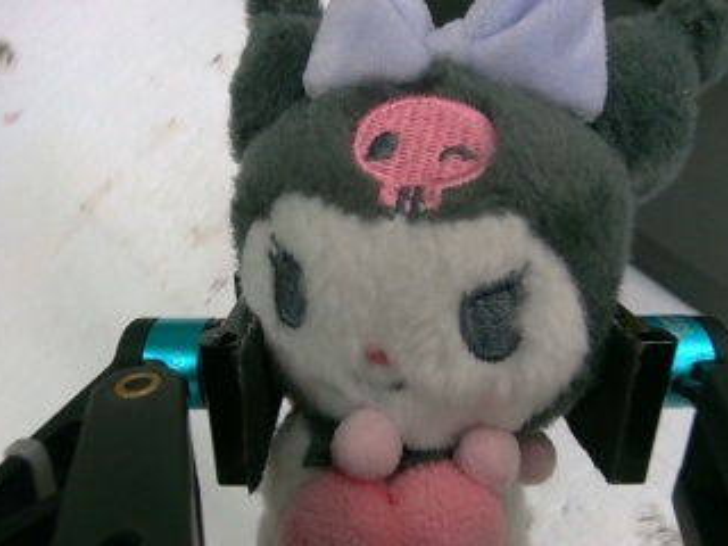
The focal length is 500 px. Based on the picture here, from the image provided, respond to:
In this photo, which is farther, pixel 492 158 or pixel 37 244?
pixel 37 244

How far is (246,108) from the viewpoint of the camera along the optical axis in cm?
8.3

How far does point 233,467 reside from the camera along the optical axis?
8.1cm

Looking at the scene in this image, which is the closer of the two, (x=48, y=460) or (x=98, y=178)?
(x=48, y=460)

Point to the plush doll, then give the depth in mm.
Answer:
(424, 285), 67 mm

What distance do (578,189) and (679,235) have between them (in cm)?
20.2

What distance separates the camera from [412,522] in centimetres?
6.6

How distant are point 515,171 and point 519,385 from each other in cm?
3.0

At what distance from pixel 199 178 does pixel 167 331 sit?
210 millimetres

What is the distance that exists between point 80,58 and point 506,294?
1.150 feet

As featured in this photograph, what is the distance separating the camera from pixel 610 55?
0.248ft

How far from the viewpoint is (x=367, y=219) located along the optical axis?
68 millimetres

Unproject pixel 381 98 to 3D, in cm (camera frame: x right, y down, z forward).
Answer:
(0.3, -2.6, 7.4)

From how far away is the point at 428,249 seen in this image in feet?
0.218

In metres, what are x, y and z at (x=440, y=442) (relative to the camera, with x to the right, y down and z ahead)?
(0.011, 0.025, 0.074)

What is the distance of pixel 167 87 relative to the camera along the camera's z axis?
0.980 ft

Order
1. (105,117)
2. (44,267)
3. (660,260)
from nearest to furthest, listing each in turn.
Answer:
(660,260) → (44,267) → (105,117)

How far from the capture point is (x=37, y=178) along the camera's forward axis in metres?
0.291
